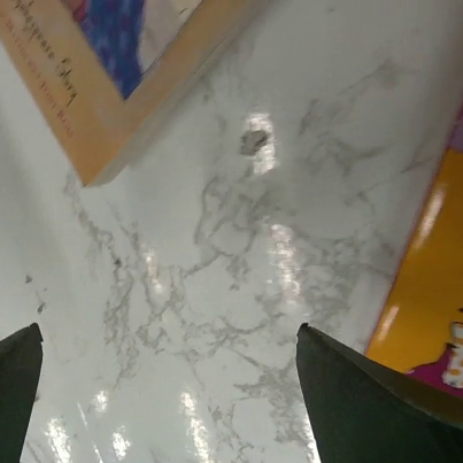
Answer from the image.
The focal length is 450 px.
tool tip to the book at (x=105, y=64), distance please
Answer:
About 0.104 meters.
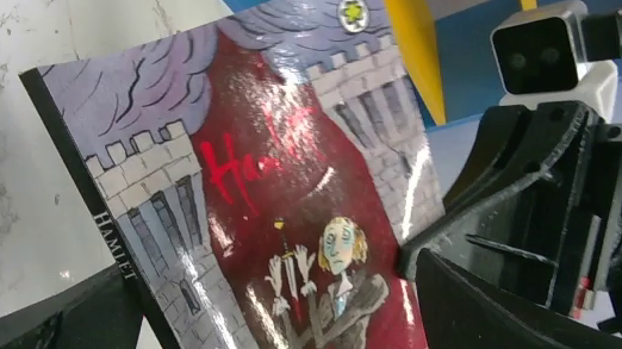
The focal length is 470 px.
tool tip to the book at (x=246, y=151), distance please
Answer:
About 0.038 meters.
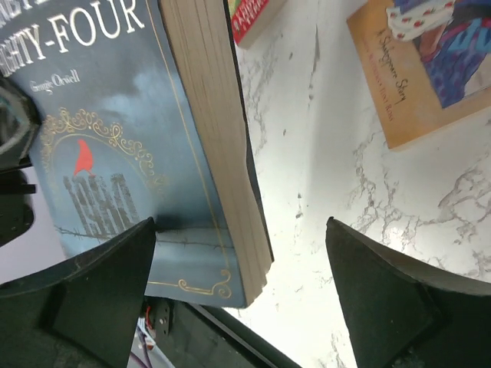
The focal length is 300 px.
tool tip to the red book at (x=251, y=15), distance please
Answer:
About 0.273 meters.
